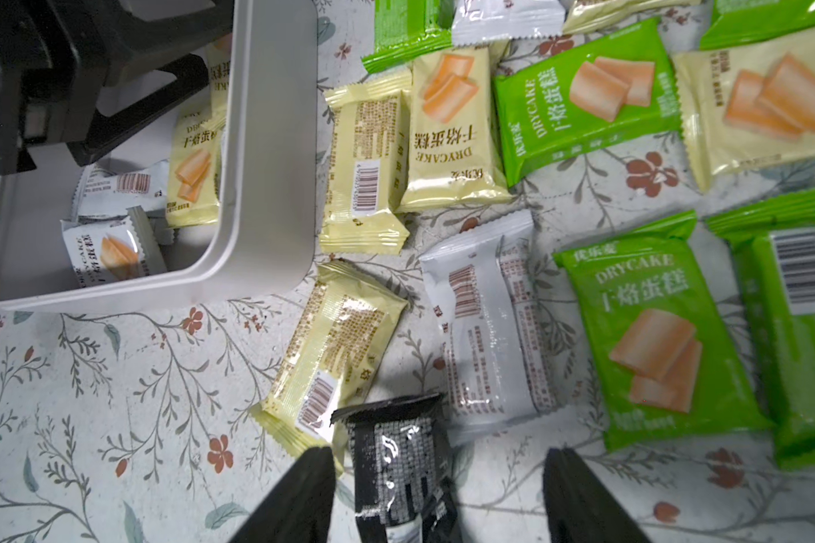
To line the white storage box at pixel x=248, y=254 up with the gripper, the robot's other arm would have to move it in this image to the right.
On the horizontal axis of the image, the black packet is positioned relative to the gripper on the left.
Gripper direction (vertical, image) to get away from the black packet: up.
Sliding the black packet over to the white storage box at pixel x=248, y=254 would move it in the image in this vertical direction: up.
